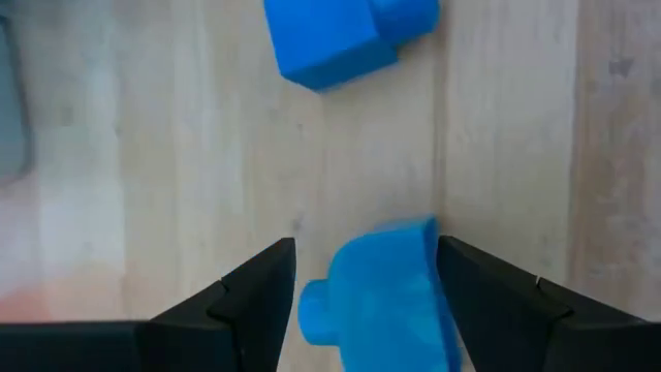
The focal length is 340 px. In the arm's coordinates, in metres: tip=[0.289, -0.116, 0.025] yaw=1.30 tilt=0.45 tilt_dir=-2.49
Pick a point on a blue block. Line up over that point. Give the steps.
Blue block: at (387, 295)
Going straight down, the gripper lands at: (364, 247)
Gap right in the image ≈ 0.010 m
Gap up in the image ≈ -0.012 m
Image right, in the arm's axes = (cos(yaw), sin(yaw)) = (cos(1.30), sin(1.30)) = (0.267, 0.964)
Image up, in the arm's axes = (-sin(yaw), cos(yaw)) = (-0.964, 0.267)
Move = gap right × image right + gap up × image up = 0.010 × (0.267, 0.964) + (-0.012) × (-0.964, 0.267) = (0.014, 0.006) m
Target = tip + move = (0.289, -0.116) + (0.014, 0.006) = (0.303, -0.110) m
Length of the move = √(0.014² + 0.006²) = 0.015 m
Lined up already (within 0.02 m)? 0.015 < 0.02, so yes
